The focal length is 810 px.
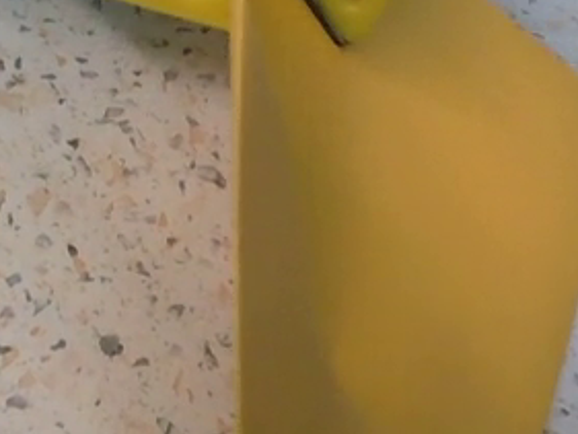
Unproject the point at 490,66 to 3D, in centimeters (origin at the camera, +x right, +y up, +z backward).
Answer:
(4.2, 3.1, -17.2)

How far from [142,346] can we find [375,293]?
0.131 ft

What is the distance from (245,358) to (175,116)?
0.217 feet

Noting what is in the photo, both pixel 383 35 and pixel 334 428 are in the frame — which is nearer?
pixel 334 428

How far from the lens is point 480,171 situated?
0.158 meters

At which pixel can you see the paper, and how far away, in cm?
[418,282], 14.1 cm

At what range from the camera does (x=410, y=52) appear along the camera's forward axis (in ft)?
0.525

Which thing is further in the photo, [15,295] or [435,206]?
[435,206]

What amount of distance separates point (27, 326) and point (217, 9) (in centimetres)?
5.6

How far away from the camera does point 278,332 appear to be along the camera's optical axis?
0.108 m

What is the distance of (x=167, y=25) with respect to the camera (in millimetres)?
158

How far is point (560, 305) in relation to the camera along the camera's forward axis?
0.152m

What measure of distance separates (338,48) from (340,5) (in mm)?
16

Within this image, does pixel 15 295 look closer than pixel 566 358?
Yes

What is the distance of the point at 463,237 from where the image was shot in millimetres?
149

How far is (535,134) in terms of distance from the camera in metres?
0.169

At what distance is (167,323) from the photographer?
128 millimetres

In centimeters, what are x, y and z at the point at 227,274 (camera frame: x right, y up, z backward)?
(-1.0, -1.0, -13.5)
